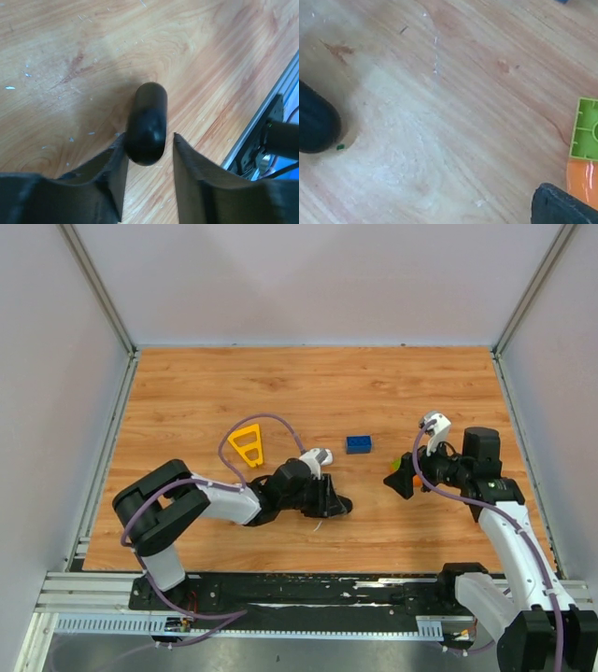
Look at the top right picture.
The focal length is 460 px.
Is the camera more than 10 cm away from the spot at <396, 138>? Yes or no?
yes

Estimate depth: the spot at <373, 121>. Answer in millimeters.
Depth: 299 mm.

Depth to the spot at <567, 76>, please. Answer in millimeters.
280 mm or so.

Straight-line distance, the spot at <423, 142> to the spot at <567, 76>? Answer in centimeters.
Around 9.6 cm, point to point.

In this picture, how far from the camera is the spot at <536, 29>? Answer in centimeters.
It's 29.0 cm away.

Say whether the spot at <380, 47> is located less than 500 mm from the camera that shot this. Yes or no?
yes

